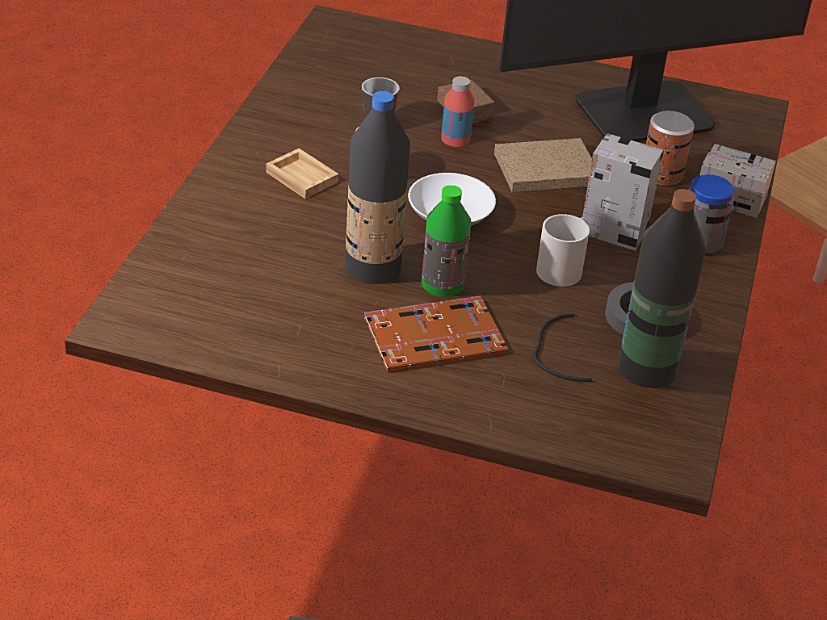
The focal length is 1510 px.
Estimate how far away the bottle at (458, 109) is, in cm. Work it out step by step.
Real span ≈ 12.6 cm
Edge pixels: (455, 146), (461, 76)
Span in pixels = sqrt((461 - 455)^2 + (146 - 76)^2) = 70 px
Depth = focal length * real span / span in pixels = 1510 * 12.6 / 70 = 271.8 cm
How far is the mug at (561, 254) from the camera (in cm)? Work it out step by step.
Real span ≈ 11.2 cm
Edge pixels: (557, 285), (568, 214)
Span in pixels = sqrt((568 - 557)^2 + (285 - 214)^2) = 72 px
Depth = focal length * real span / span in pixels = 1510 * 11.2 / 72 = 234.9 cm
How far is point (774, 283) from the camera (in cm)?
379.3
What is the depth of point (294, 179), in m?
2.504
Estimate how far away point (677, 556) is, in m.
3.067
